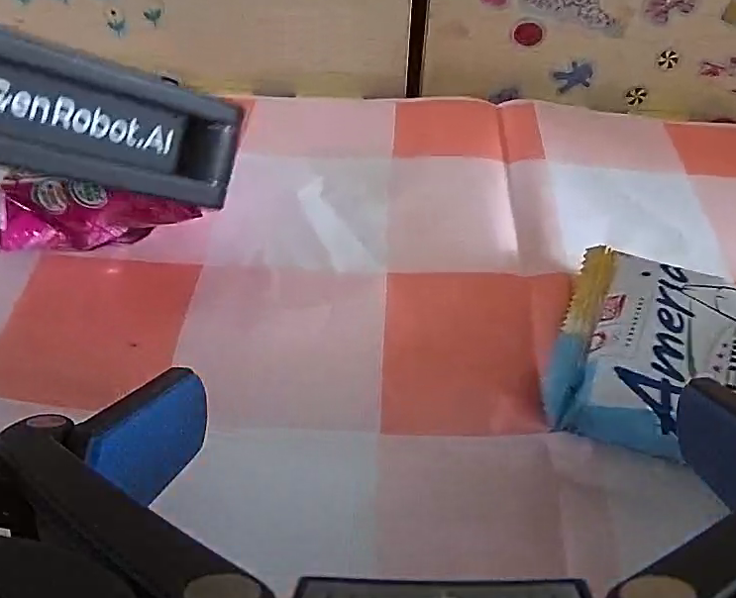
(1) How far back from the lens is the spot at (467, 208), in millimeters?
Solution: 233mm
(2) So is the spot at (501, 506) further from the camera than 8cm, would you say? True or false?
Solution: true
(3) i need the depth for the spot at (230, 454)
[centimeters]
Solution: 17.3cm
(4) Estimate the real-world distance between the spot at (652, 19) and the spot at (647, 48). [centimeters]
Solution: 1.3cm
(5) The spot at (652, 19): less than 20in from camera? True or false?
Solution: true
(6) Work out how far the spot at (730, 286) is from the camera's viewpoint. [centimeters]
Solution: 18.2cm
